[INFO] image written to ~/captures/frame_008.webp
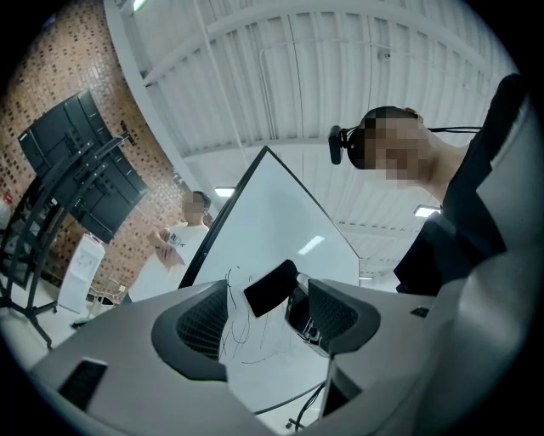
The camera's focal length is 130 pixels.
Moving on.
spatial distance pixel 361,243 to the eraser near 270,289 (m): 3.72
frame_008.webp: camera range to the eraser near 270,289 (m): 0.18
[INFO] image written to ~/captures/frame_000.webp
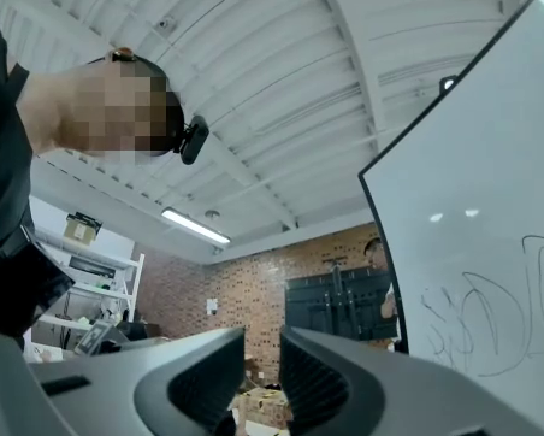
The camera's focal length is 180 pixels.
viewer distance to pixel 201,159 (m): 2.00
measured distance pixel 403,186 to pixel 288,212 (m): 2.51
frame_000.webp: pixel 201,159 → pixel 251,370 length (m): 3.15
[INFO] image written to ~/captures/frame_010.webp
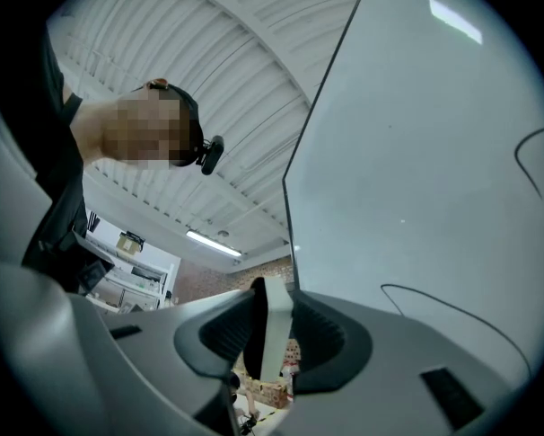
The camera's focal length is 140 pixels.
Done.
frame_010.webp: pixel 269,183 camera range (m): 1.98
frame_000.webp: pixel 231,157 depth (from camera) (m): 1.95
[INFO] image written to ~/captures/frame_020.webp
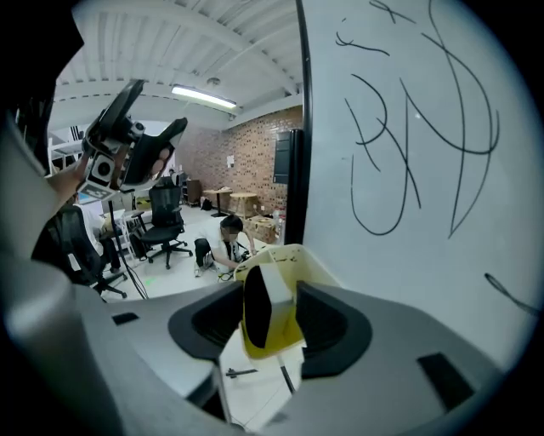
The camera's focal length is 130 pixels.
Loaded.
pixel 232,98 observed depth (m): 2.28
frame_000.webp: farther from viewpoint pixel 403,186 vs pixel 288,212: pixel 288,212
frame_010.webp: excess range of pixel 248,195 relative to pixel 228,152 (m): 0.56
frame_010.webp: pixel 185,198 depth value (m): 2.09
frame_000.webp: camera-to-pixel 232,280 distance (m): 3.36
